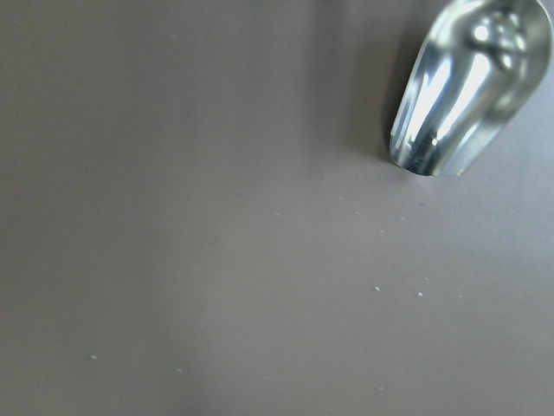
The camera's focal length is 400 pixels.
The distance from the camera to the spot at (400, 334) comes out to 33.8 centimeters.
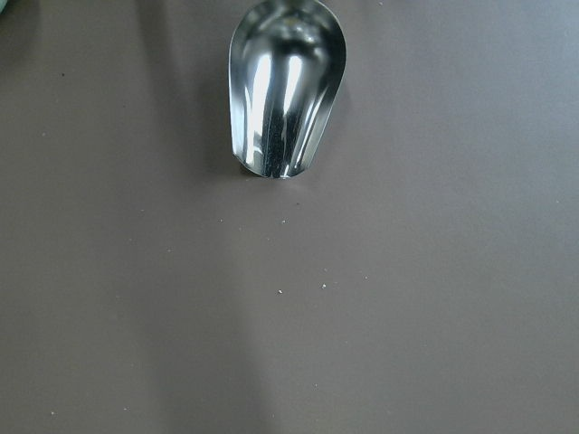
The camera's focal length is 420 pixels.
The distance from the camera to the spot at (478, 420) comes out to 36.6 centimeters.
